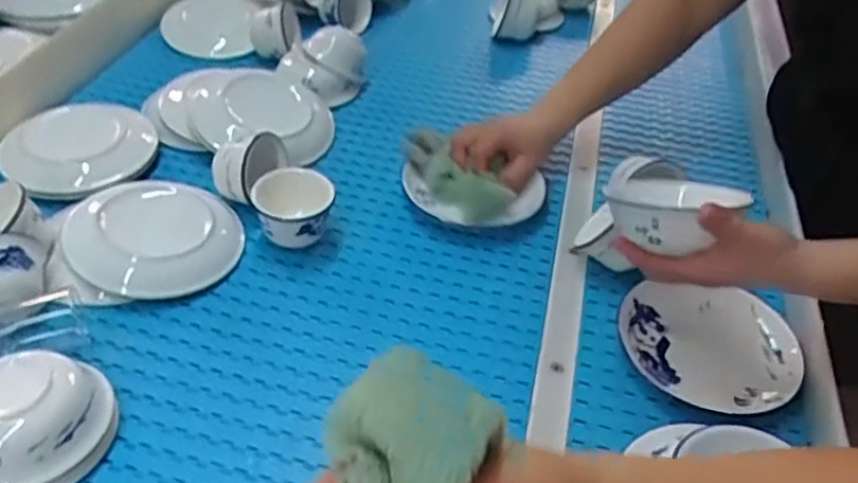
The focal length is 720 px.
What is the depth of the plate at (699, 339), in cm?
61.5
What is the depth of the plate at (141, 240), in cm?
66.8
